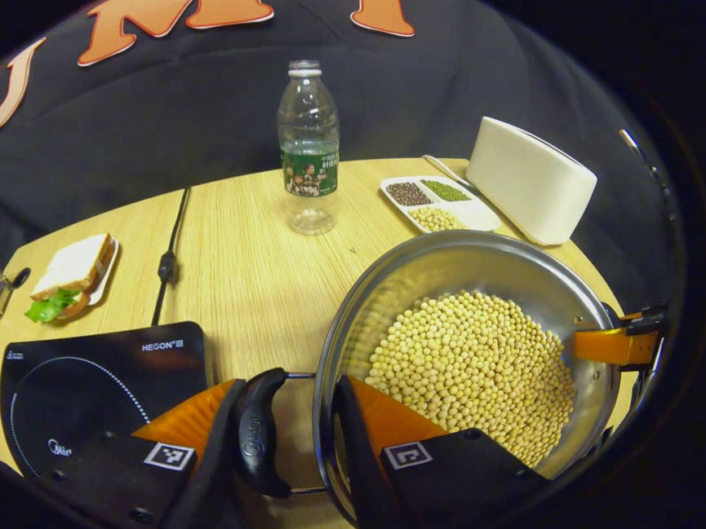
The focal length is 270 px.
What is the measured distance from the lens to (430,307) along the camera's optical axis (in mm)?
202

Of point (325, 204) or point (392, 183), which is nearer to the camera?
point (325, 204)

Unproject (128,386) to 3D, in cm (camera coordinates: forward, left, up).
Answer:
(9.4, 12.6, -8.4)

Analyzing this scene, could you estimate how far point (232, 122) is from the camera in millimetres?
343

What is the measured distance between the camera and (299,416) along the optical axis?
0.140 metres

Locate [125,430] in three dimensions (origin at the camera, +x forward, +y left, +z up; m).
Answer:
(0.072, 0.117, -0.108)

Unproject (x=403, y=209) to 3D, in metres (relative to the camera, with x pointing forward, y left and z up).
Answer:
(0.298, -0.062, 0.072)

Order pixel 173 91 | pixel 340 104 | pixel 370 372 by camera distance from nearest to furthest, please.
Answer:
1. pixel 370 372
2. pixel 173 91
3. pixel 340 104

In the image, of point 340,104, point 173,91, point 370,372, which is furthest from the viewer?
point 340,104

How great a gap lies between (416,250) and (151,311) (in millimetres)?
232

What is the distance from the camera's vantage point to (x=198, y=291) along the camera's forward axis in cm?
20.5

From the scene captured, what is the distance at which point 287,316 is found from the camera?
0.197 meters

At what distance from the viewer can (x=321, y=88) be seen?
0.183 meters

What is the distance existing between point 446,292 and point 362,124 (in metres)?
0.395

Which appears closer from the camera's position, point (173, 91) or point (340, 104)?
point (173, 91)

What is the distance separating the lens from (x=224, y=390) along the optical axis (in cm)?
10.6

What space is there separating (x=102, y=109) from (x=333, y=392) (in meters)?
0.542

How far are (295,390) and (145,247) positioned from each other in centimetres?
26.3

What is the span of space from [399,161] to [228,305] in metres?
0.425

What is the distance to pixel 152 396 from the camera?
3.74 inches

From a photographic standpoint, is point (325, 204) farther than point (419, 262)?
Yes

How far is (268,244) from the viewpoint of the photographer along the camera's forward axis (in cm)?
25.8

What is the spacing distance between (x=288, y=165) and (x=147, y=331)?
0.199 meters
